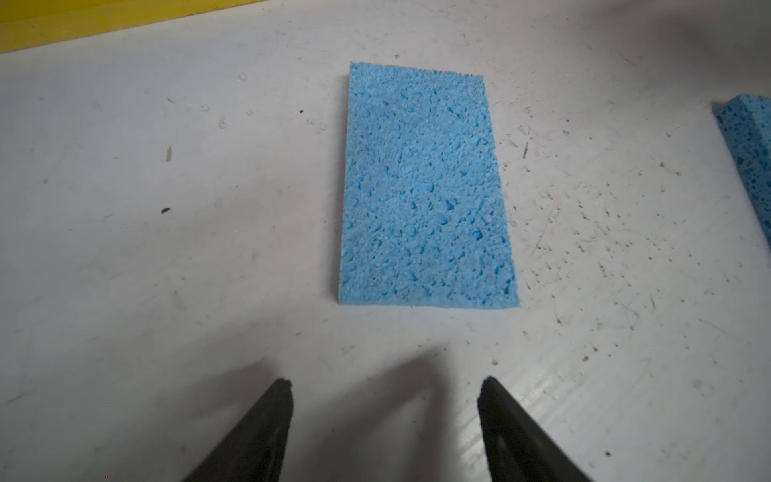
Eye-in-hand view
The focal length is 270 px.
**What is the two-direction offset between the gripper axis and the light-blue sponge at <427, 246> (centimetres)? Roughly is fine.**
right: 2 cm and up: 3 cm

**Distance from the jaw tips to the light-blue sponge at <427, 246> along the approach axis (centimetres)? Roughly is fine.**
4 cm

